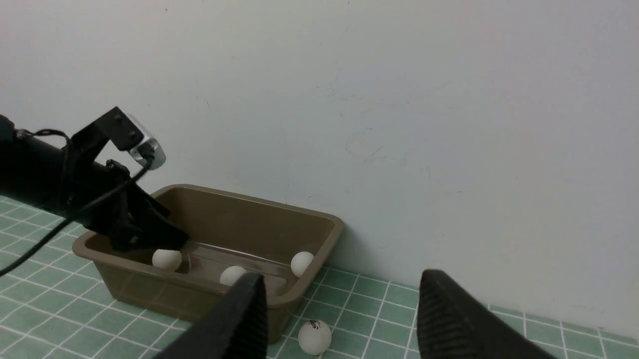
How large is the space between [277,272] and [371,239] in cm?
15.3

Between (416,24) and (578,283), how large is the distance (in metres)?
0.41

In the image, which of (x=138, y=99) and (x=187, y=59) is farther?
(x=138, y=99)

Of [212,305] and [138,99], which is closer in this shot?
[212,305]

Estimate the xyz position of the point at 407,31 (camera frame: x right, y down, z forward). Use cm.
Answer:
(9.4, -18.9, 54.9)

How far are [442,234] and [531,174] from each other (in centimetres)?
14.7

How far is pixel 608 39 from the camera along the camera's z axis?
48.8cm

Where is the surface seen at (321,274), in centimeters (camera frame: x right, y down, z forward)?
(-1.3, 13.8, 71.0)

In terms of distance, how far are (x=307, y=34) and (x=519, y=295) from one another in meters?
0.47

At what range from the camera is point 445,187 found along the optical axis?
0.62 metres

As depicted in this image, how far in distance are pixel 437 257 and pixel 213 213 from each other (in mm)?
356

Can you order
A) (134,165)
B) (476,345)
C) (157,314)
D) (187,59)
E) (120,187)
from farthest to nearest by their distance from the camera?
(134,165) → (187,59) → (157,314) → (120,187) → (476,345)

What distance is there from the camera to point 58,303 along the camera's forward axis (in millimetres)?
609

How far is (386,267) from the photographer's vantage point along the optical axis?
2.314 feet

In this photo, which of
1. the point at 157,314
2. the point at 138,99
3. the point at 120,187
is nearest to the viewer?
the point at 120,187

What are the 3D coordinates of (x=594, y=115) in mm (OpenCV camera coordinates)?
(305, -83, 524)

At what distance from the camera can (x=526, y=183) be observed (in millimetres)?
582

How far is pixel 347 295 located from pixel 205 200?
270mm

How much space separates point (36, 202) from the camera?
374 mm

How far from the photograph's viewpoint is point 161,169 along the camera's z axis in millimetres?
768

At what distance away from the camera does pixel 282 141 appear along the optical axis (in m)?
0.67

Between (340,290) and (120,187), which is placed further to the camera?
(340,290)

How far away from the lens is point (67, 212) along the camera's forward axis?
0.39 m
